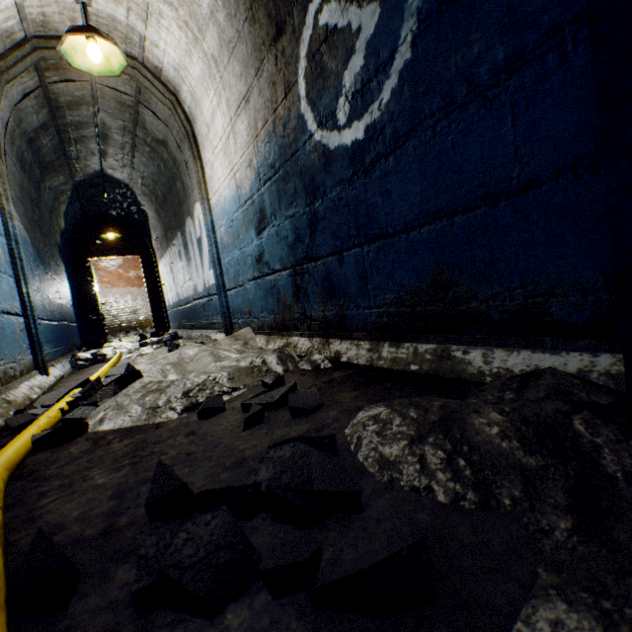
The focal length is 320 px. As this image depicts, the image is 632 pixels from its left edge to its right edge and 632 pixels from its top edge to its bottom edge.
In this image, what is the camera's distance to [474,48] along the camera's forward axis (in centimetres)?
98

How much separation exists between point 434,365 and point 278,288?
1.45m

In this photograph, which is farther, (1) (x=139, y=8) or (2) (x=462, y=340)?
(1) (x=139, y=8)

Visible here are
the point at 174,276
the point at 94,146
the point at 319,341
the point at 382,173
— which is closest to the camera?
the point at 382,173

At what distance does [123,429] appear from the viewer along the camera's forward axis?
50.4 inches

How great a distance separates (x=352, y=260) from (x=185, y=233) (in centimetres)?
387

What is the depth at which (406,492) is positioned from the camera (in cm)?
62

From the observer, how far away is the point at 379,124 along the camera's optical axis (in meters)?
1.33

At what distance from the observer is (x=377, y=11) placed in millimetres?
1243

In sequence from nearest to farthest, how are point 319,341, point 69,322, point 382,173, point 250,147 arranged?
point 382,173
point 319,341
point 250,147
point 69,322

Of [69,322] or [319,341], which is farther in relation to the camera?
[69,322]

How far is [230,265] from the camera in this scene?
10.6 feet

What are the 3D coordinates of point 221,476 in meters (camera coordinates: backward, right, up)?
(-0.79, -0.24, -0.40)

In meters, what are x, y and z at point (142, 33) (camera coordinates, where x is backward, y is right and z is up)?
(-2.80, -1.54, 2.51)

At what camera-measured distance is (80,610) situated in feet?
1.55

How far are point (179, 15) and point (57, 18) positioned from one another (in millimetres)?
1092

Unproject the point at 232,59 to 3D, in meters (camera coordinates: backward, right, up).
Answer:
(-2.36, -0.62, 1.91)

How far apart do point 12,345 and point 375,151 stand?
8.77 ft

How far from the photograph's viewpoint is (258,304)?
280 cm

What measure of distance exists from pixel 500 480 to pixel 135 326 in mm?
13631

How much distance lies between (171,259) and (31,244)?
2.69 meters

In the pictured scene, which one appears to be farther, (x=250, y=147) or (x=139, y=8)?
(x=139, y=8)

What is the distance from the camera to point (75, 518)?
28.0 inches
